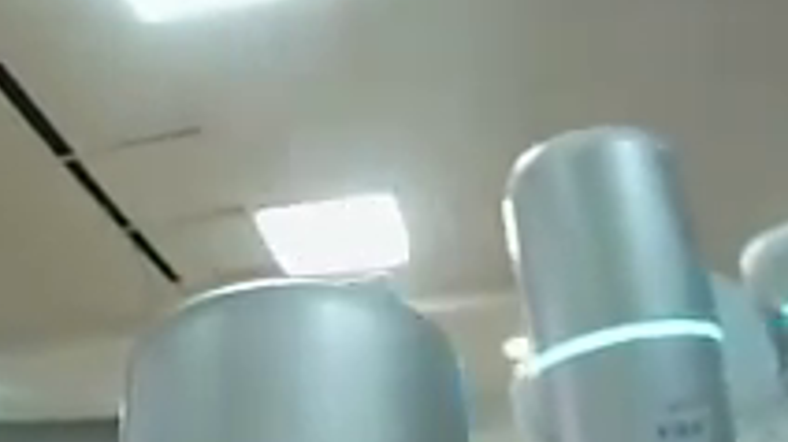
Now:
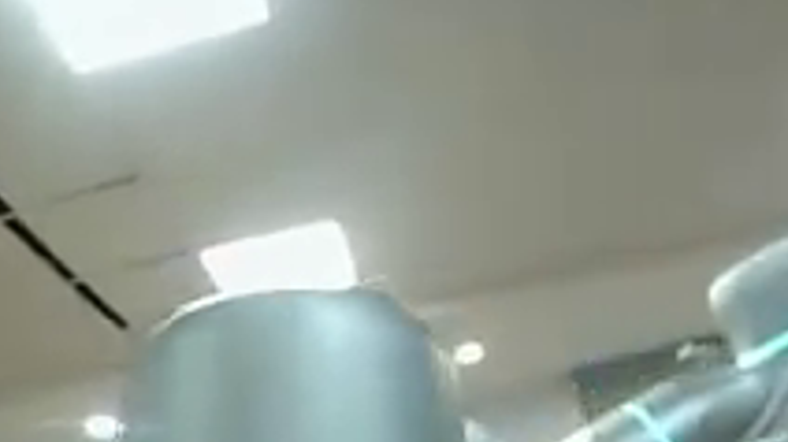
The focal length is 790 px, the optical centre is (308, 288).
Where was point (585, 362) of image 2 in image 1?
hidden
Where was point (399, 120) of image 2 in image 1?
[460, 100]
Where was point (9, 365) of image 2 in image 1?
[58, 308]
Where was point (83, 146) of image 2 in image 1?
[146, 95]
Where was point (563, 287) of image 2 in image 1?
hidden
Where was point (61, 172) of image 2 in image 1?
[122, 119]
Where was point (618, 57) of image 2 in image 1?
[684, 58]
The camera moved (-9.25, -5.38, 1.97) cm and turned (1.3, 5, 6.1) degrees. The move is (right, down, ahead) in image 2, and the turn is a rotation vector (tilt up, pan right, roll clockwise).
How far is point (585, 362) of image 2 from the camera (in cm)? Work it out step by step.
In image 1: hidden, so can't triangulate
Depth by eye ~ 524.9 cm
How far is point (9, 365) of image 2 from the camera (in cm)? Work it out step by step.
In image 1: (58, 308)
Lens distortion: too large to triangulate
Depth by eye ~ 400.2 cm
